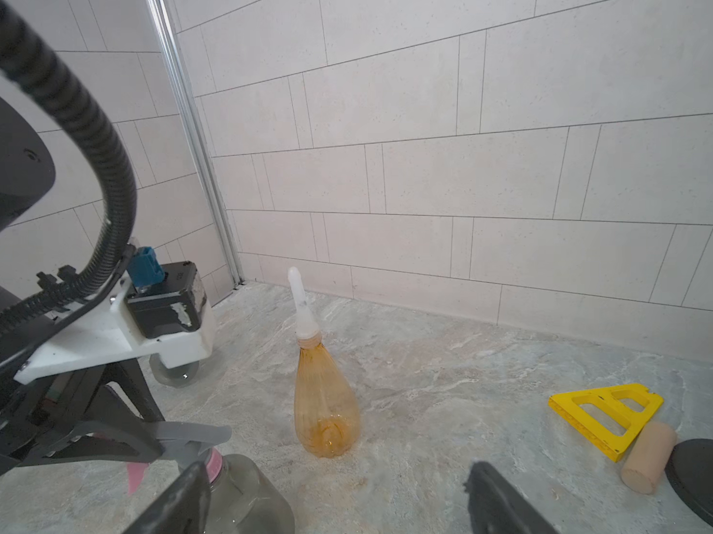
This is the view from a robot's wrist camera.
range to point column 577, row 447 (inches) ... 16
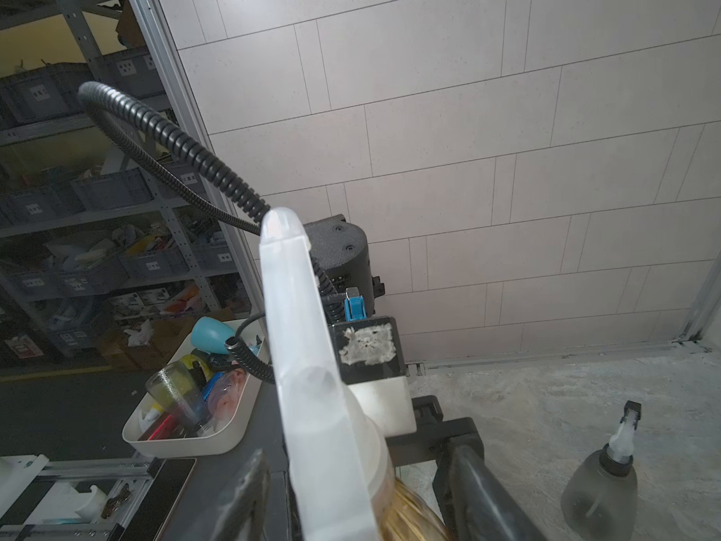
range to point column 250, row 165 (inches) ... 24
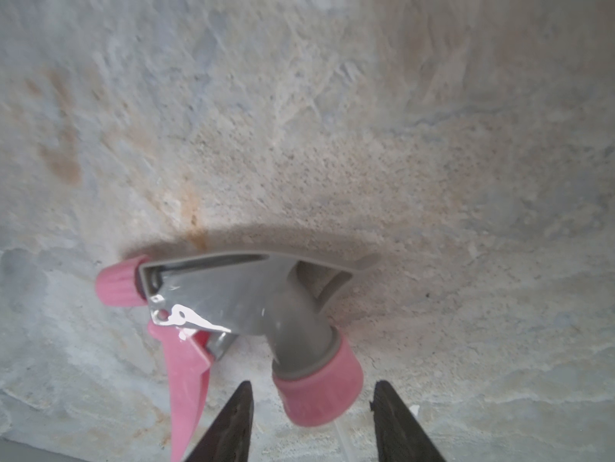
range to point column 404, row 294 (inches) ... 4
